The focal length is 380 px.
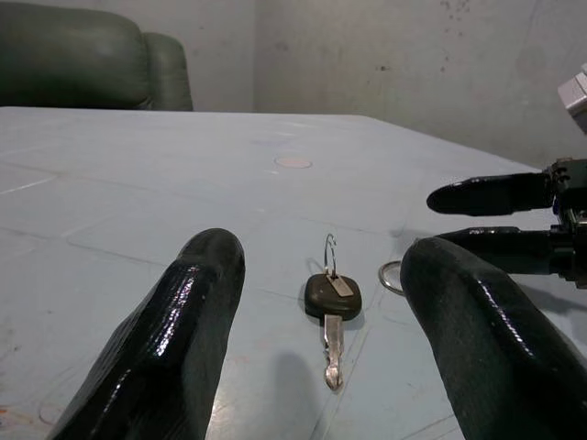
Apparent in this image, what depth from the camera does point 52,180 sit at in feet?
1.233

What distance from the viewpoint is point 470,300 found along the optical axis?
7.1cm

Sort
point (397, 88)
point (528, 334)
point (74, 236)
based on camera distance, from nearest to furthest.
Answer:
1. point (528, 334)
2. point (74, 236)
3. point (397, 88)

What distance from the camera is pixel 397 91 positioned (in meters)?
0.993

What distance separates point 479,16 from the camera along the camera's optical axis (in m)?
0.820

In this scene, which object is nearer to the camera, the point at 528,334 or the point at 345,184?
the point at 528,334

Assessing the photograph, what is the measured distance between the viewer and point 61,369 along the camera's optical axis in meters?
0.166

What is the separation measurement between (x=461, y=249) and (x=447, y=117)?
0.897 metres

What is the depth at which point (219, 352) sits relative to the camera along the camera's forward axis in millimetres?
81

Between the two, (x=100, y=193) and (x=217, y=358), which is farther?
(x=100, y=193)

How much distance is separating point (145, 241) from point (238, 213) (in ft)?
0.290

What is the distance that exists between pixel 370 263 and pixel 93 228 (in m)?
0.215

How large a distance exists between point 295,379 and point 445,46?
3.016 ft

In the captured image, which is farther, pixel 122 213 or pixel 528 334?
pixel 122 213

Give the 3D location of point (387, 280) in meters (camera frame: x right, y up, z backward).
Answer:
(0.062, -0.044, -0.255)

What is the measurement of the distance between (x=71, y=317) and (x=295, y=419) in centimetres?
13.0

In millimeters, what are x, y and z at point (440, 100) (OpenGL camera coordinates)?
(345, 282, -897)

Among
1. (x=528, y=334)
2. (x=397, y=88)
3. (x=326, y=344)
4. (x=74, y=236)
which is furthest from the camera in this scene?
(x=397, y=88)

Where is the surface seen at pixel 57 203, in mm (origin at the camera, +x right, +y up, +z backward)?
(-212, 13, -326)

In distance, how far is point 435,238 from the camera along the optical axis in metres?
0.098

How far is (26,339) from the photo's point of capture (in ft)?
0.590

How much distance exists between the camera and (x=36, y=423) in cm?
14.2

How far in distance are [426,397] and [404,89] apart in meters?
0.933
